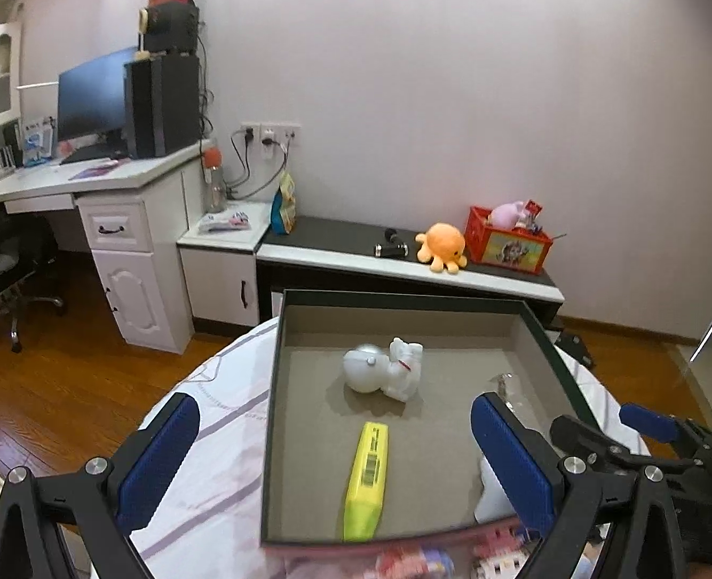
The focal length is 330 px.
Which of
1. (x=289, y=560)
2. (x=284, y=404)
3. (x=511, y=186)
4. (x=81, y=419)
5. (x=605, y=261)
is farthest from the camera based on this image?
(x=605, y=261)

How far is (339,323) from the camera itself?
33.7 centimetres

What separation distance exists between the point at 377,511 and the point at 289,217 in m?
1.141

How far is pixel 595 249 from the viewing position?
1.370m

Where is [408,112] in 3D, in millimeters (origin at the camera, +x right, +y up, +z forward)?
(207, 671, 1117)

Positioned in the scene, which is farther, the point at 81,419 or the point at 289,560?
the point at 81,419

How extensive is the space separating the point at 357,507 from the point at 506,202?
1.386m

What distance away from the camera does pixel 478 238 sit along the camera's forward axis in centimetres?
120.2

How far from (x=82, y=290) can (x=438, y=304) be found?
184.9cm

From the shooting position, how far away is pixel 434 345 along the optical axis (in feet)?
1.160

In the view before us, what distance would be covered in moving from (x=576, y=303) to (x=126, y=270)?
2117 millimetres

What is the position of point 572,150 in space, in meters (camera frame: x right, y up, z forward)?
(0.965, 0.612, 1.124)

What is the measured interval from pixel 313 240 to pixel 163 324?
0.643 m

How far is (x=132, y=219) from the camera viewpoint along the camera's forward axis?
2.650 ft

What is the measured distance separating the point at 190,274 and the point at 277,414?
1.019 metres

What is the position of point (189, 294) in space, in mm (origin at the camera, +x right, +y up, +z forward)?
(-639, -14, 1154)

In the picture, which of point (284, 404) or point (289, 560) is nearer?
point (289, 560)

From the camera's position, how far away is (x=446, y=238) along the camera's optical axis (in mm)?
1094

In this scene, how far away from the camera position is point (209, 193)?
3.857 ft

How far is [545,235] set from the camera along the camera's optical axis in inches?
46.85

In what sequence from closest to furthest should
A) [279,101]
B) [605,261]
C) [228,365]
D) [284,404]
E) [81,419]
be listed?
1. [284,404]
2. [228,365]
3. [81,419]
4. [279,101]
5. [605,261]

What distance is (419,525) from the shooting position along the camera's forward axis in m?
0.193

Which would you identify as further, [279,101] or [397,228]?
[397,228]
